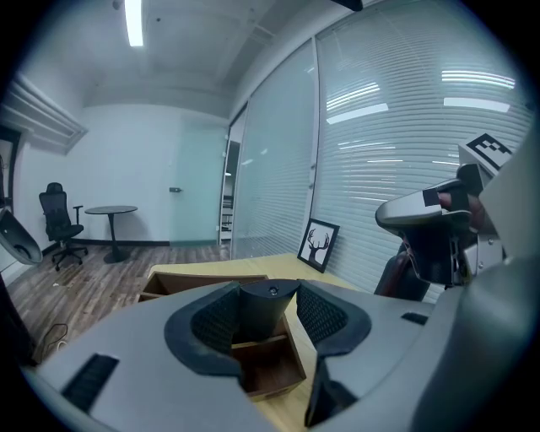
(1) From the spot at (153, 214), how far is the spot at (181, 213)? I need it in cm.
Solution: About 49.5 centimeters.
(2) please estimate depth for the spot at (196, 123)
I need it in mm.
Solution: About 1807 millimeters.
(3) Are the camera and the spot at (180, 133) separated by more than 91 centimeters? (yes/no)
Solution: Yes.
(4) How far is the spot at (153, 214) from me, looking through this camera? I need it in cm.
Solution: About 172.5 centimeters.
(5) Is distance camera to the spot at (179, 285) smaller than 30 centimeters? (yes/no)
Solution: Yes.
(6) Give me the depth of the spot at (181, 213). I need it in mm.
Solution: About 1974 millimeters.
